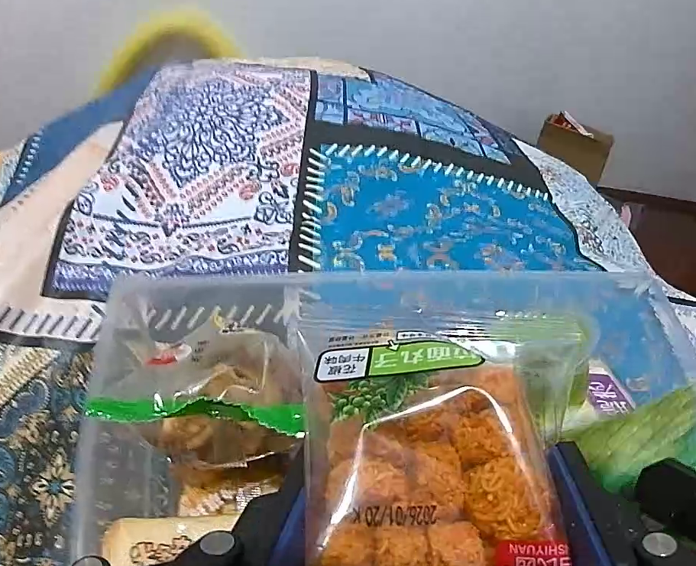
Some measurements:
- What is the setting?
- A bed with patchwork-patterned bedding
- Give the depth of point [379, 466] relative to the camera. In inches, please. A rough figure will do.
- 4 inches
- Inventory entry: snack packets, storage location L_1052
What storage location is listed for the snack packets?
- The snack packets are listed at storage location L_1052.
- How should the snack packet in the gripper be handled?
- Hold it gently so the packet doesn't burst and the snacks inside aren't crushed.
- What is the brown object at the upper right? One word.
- Box
